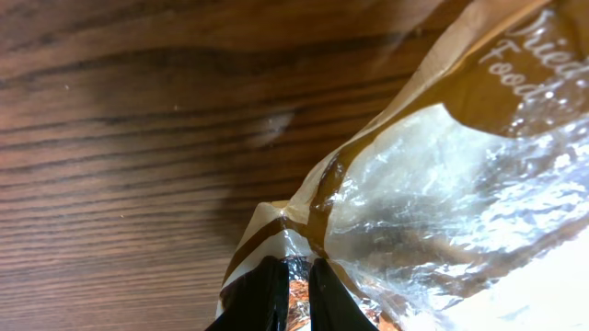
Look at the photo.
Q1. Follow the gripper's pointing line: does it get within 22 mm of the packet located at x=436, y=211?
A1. No

